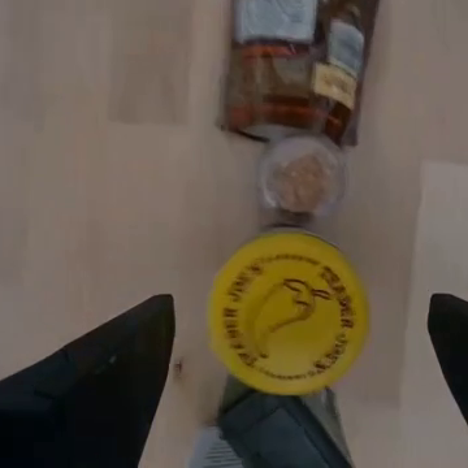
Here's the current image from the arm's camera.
(1) Let me know if the yellow-lidded jar at <289, 310> or the small saffron jar at <302, 176> is nearer to the fingertips.
Solution: the yellow-lidded jar
